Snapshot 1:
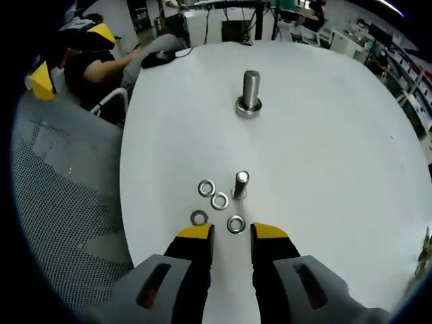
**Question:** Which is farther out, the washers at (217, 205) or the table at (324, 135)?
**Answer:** The table.

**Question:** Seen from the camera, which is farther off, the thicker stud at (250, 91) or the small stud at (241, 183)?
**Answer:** The thicker stud.

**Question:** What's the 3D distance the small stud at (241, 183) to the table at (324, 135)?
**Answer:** 17.4 cm.

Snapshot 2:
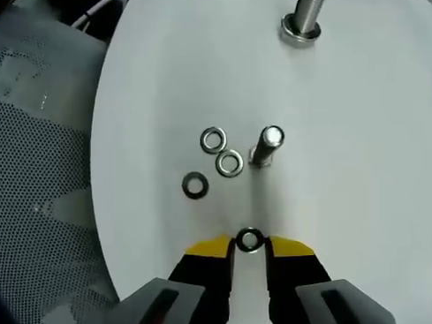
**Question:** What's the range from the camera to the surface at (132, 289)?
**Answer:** 13.0 cm.

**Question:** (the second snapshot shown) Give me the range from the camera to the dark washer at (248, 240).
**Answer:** 12.1 cm.

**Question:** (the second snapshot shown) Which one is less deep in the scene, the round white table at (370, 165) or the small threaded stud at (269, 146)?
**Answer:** The small threaded stud.

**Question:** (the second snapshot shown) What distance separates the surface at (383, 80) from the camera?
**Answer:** 11.5 cm.

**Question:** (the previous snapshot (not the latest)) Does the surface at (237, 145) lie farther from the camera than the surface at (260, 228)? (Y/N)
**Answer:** Y.

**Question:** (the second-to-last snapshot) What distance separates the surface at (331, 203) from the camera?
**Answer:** 13.9 cm.

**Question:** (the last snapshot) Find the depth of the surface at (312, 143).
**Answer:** 12.2 cm.

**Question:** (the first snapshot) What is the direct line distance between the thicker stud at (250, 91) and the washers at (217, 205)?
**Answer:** 13.7 cm.

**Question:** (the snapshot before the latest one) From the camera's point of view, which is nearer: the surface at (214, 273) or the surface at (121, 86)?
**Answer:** The surface at (214, 273).

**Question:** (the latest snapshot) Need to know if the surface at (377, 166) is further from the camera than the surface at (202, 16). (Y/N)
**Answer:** N.

